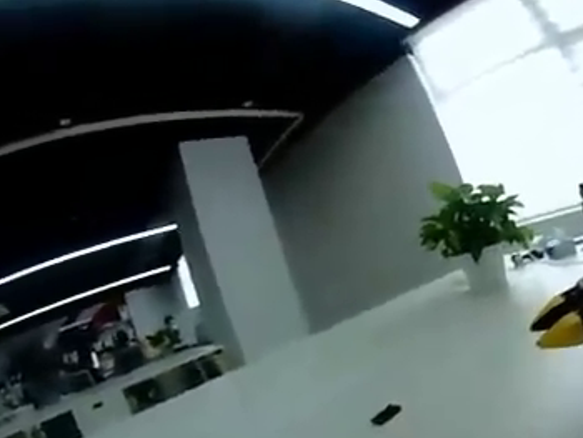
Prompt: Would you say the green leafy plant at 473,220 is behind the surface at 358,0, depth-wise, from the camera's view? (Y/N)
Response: N

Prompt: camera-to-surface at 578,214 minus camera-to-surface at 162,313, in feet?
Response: Depth difference is -9.0 ft.

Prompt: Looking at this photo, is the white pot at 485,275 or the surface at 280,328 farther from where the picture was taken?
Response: Farther: the surface at 280,328

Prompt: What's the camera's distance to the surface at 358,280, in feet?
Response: Looks like 11.9 ft.

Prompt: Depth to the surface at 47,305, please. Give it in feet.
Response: I'd say 13.2 ft.

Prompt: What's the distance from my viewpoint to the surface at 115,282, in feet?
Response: Depth: 15.3 ft.

